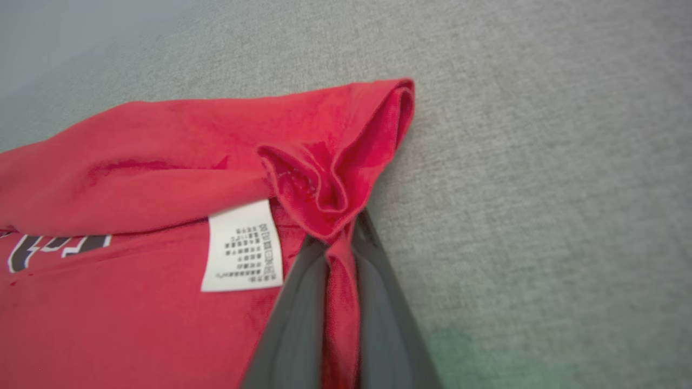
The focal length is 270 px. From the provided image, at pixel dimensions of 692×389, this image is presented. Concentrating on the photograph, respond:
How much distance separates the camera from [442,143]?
98mm

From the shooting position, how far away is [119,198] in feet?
0.360

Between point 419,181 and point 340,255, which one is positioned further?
point 419,181

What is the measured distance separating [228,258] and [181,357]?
0.034 m

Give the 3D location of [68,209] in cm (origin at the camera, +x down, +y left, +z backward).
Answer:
(0.9, 12.6, -11.5)

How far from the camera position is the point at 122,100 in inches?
6.94

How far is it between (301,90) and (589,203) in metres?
0.121

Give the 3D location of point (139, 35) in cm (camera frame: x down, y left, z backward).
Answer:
(-14.6, 19.3, -24.0)

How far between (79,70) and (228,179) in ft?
0.937

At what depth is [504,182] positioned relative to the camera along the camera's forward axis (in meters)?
0.087

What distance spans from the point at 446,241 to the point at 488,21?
4.22 inches

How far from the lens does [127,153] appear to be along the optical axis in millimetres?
118

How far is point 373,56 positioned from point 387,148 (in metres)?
0.062

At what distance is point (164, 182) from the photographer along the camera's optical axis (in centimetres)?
10.8

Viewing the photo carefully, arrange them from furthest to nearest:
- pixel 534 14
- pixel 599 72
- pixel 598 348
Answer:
pixel 534 14, pixel 599 72, pixel 598 348

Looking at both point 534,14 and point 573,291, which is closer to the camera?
point 573,291

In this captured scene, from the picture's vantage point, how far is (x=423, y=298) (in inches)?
3.11

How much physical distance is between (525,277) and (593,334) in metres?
0.020

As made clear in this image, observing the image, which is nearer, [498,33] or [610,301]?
[610,301]

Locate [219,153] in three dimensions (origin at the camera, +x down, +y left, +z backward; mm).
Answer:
(-16, 55, -115)

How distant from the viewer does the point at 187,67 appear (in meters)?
0.171

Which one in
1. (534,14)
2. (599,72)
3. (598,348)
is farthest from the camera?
(534,14)

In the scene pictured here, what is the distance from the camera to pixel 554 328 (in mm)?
68
